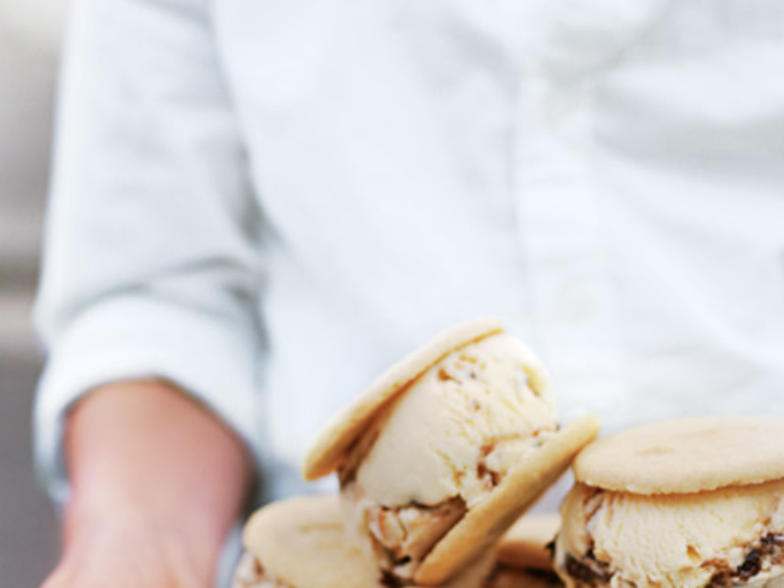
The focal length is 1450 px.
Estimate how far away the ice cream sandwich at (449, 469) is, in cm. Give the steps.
Edge pixels: (355, 538), (541, 366)
Physical size: about 12.6 cm
Size in pixels = sqrt((541 - 355)^2 + (538 - 366)^2) = 253 px
Depth = focal length * physical size / size in pixels = 1450 * 12.6 / 253 = 72.2 cm
